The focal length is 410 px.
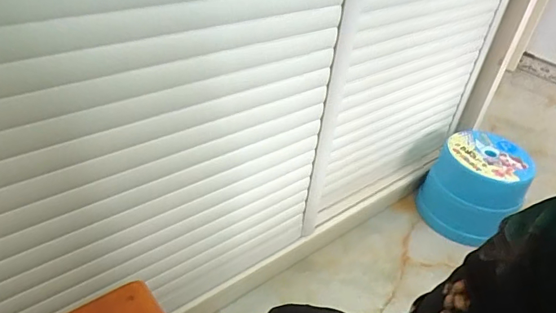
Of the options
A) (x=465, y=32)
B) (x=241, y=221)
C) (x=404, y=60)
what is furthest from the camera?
(x=465, y=32)

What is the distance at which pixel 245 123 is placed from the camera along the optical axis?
2.540 ft

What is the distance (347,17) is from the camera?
813 millimetres

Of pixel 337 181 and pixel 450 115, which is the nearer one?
pixel 337 181

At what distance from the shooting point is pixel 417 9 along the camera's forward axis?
1.026 m

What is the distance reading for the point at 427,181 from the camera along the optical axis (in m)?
1.319

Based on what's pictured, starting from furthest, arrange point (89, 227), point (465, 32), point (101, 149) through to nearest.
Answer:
point (465, 32) → point (89, 227) → point (101, 149)

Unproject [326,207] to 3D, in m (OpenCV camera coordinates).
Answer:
(0.139, 0.145, 1.191)

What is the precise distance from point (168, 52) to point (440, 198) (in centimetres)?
99.1

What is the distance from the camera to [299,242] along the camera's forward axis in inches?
43.15

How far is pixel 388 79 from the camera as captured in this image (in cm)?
108.4

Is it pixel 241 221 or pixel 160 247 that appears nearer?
pixel 160 247

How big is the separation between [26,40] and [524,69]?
239.6 cm

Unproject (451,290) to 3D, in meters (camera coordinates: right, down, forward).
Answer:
(0.133, 0.103, 0.317)

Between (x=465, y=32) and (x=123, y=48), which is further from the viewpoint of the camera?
(x=465, y=32)

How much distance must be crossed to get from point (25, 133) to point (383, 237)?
3.346ft

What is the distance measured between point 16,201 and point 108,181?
0.417 feet

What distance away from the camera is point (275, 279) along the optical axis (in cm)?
109.8

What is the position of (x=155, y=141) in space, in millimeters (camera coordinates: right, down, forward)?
(-197, -24, 666)

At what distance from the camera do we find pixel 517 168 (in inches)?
47.13

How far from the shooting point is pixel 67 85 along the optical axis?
523 millimetres

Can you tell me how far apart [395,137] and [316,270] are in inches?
18.36

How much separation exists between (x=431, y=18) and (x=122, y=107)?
841 mm
